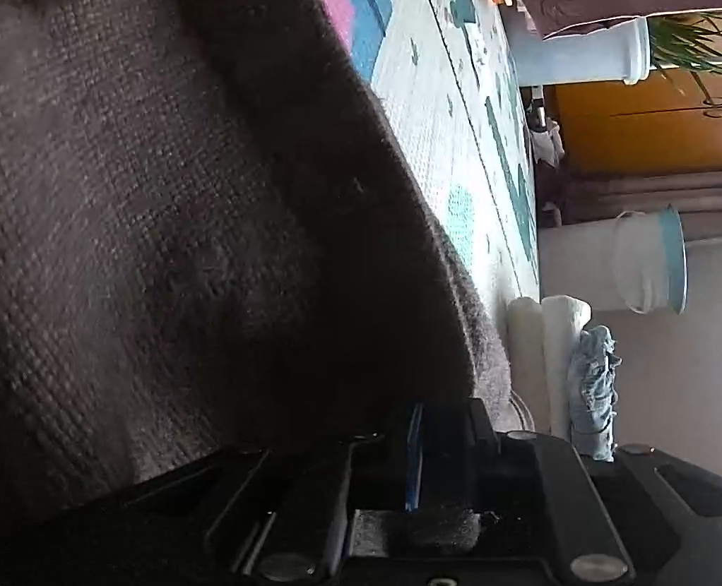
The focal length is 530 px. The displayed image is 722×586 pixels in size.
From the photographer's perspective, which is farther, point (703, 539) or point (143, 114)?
point (143, 114)

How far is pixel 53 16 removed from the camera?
9.2 centimetres

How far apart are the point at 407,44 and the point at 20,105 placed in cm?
36.2

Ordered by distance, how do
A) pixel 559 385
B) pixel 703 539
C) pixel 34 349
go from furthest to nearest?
pixel 559 385
pixel 34 349
pixel 703 539

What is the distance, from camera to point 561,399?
2.064 feet

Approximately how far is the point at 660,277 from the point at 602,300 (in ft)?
0.68

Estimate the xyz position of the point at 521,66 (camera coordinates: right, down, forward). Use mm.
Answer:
(403, -596, 1233)

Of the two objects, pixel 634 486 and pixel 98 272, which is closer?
pixel 634 486

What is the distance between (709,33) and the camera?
1241 millimetres

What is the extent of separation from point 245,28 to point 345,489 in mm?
129

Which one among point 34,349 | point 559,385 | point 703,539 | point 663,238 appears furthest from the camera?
point 663,238

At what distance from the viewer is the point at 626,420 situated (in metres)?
1.56

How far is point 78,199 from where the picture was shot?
0.10m

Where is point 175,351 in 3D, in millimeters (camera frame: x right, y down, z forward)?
(-50, 15, 133)

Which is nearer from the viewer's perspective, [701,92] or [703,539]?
[703,539]

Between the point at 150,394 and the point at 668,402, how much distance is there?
1.82 metres

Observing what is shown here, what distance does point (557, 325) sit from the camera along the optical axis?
67.1cm

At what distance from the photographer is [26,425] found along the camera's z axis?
89 millimetres

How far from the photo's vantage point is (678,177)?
184.2 cm

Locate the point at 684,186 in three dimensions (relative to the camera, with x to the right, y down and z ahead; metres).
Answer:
(1.314, -0.446, 1.822)

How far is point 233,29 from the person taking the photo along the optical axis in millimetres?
140

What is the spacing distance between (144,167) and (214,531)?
0.296ft

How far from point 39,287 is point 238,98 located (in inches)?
3.29
